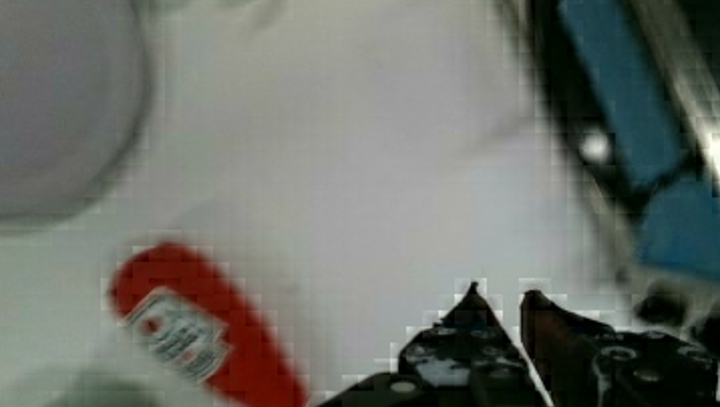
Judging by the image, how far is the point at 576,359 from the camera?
13.6 centimetres

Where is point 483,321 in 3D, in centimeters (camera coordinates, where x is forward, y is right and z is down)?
(14.6, 2.9, 2.8)

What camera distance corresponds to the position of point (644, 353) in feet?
0.40

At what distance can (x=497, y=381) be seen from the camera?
10.9 cm

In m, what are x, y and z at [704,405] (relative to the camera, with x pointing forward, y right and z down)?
(0.088, 0.050, 0.029)

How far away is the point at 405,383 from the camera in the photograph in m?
0.11

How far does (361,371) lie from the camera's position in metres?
0.47

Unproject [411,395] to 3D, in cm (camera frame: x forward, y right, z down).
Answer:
(10.6, 0.9, 3.3)

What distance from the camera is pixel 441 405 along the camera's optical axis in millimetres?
110

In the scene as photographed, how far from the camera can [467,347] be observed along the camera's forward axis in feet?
0.43

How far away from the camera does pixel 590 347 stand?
130 mm

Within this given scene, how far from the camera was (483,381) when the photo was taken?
108 mm

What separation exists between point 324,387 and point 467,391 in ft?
1.25
